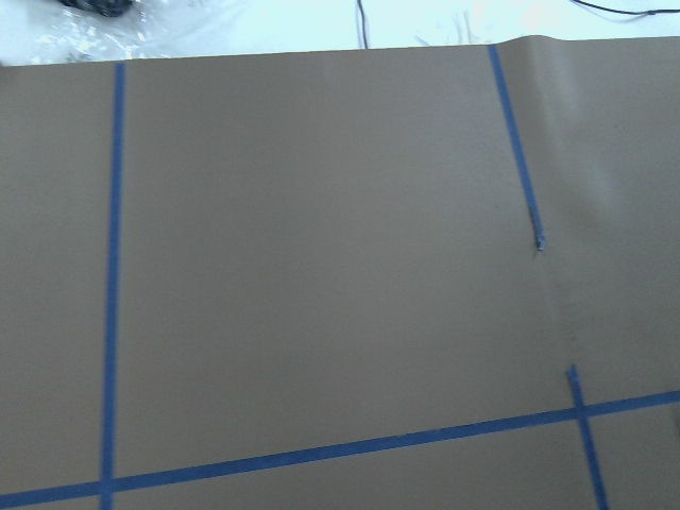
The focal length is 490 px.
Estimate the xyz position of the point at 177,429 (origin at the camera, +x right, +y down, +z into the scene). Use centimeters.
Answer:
(-13.3, 14.1, 40.4)

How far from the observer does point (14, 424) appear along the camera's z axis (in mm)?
393

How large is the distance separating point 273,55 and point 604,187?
0.372 meters

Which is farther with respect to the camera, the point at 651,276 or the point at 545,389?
the point at 651,276

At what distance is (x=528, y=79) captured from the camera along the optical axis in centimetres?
54.4

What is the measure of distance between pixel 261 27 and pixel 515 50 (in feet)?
1.061

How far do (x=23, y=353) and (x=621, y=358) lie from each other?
52.8 centimetres

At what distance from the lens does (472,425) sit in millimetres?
429

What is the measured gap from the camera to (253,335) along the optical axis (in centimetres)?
43.3

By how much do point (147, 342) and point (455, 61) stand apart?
1.400 feet

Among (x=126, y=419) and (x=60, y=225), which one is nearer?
(x=126, y=419)

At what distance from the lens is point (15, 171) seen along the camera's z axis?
455 mm

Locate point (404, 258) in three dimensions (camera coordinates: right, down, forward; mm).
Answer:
(60, 1, 468)

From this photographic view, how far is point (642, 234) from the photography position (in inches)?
19.80

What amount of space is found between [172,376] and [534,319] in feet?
1.082

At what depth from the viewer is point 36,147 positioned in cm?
46.4

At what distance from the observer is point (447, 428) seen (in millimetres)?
426

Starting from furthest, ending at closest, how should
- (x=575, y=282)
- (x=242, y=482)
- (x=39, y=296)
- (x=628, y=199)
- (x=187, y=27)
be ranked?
(x=187, y=27)
(x=628, y=199)
(x=575, y=282)
(x=39, y=296)
(x=242, y=482)

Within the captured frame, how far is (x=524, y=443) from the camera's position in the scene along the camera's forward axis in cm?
42.9

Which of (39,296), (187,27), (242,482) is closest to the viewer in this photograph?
(242,482)

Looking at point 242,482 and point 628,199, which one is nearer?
point 242,482

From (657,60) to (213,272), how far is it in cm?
55.6

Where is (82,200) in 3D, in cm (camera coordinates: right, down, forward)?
(-23.7, -5.3, 45.3)
